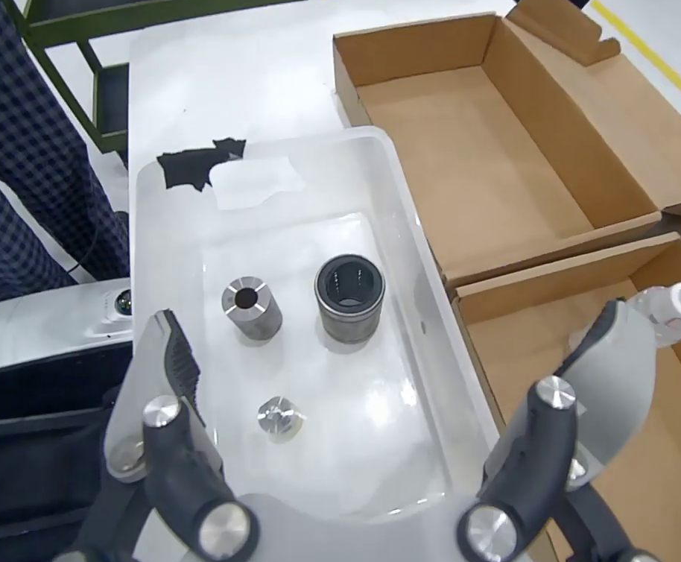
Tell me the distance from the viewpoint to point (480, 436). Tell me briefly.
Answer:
Its depth is about 19.2 cm.
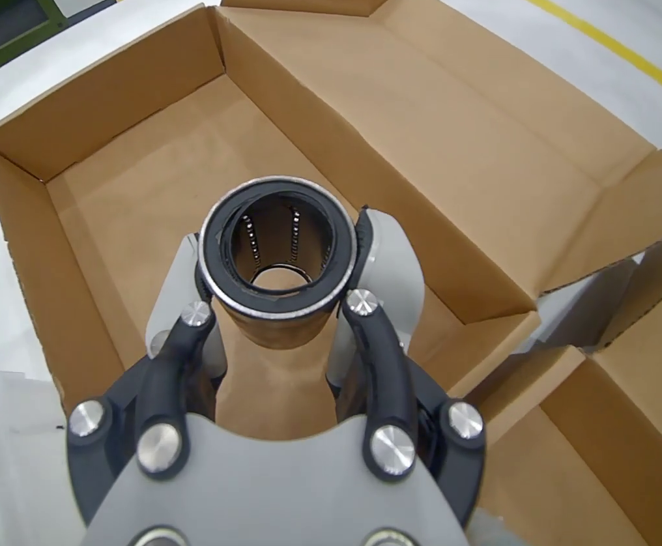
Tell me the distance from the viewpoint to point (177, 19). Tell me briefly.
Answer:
Its depth is about 20.8 cm.
